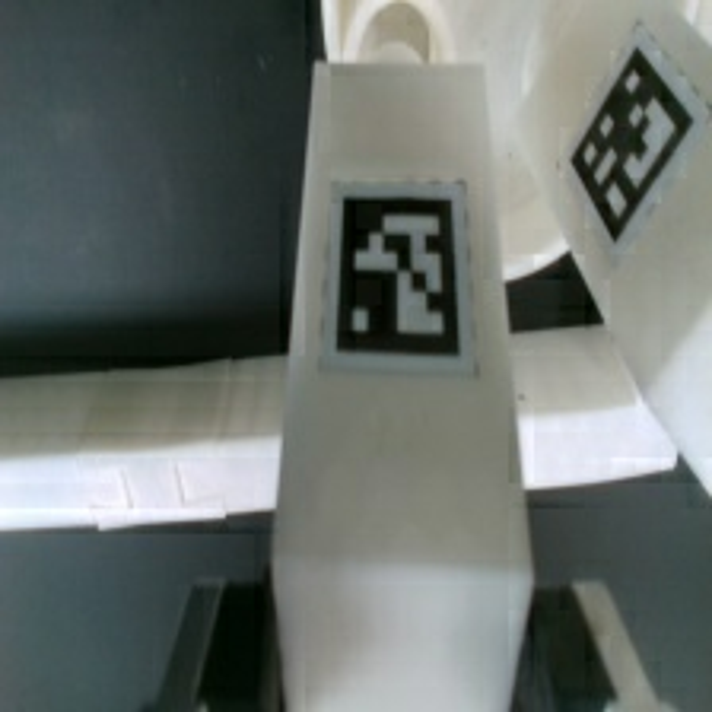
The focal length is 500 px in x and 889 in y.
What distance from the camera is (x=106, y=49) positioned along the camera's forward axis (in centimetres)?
17.0

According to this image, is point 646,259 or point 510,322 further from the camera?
point 510,322

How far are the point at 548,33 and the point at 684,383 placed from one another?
0.285ft

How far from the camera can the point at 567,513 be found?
236 mm

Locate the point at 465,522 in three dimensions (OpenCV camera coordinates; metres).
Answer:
(0.014, 0.013, 0.070)

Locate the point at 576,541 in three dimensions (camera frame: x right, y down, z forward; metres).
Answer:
(0.104, 0.052, 0.242)

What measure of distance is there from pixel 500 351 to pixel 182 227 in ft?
0.478

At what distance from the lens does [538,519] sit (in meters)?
0.238

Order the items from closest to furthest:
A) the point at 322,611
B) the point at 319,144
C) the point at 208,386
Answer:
the point at 322,611 → the point at 319,144 → the point at 208,386

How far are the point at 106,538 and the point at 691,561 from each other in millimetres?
285

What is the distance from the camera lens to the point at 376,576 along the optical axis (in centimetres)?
6.8

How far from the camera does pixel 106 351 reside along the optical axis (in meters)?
0.208

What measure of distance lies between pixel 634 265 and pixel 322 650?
0.081 meters

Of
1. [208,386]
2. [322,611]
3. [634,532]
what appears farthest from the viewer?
[634,532]

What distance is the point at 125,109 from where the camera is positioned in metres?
0.176

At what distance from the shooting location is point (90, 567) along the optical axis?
250 millimetres

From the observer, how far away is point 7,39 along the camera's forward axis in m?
0.169

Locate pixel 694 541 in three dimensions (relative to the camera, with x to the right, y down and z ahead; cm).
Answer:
(16.0, 5.2, 24.2)

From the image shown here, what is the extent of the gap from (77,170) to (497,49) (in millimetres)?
150

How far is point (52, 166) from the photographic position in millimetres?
183

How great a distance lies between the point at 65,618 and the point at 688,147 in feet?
0.955
